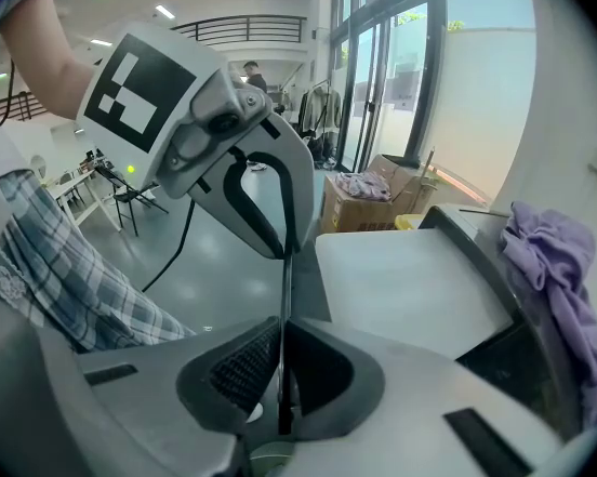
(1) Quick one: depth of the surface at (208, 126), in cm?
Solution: about 7.3 cm
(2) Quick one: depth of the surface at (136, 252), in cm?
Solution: about 123.2 cm
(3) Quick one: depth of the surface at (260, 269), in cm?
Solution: about 127.1 cm
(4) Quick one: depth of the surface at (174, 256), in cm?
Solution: about 125.2 cm
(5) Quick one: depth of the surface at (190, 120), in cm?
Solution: about 7.2 cm
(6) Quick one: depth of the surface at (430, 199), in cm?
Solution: about 101.5 cm
